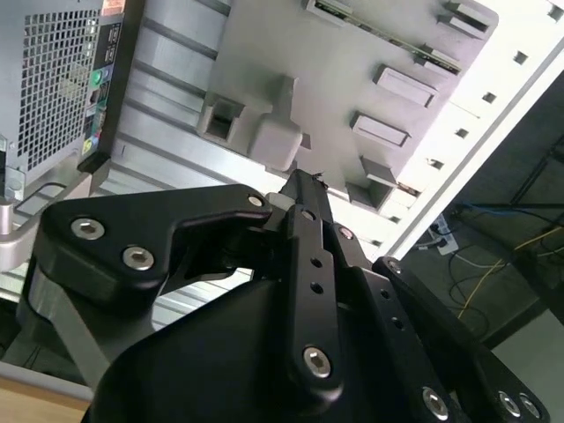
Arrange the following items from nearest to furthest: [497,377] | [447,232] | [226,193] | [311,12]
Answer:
[497,377] < [226,193] < [311,12] < [447,232]

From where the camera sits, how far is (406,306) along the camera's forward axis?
0.11 metres

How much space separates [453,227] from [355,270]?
1.44 meters

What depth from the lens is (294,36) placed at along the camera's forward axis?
1.011 ft

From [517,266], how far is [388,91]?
1380 mm

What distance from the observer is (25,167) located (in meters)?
0.24

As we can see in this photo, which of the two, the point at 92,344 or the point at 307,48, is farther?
the point at 307,48

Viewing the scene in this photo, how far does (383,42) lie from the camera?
1.008 ft

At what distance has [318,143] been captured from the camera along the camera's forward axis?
1.182ft

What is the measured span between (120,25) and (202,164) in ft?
0.49

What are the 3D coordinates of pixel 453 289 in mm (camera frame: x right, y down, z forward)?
(781, 362, 1567)

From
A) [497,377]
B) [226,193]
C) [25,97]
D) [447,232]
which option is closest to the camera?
[497,377]

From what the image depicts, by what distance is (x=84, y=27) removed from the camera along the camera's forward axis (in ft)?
0.80

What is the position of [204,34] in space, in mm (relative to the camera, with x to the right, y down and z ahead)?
(-70, -160, 316)

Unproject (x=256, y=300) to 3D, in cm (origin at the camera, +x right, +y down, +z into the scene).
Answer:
(-0.6, 2.1, 8.1)

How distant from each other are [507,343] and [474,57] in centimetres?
181.9

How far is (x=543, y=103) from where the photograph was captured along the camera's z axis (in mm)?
1124

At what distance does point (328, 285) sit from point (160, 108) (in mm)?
322

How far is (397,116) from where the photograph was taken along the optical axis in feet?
1.12

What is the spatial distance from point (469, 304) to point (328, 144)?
62.21 inches

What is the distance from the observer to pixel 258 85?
1.090 feet

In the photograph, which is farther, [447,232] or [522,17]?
[447,232]

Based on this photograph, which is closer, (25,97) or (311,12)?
(25,97)
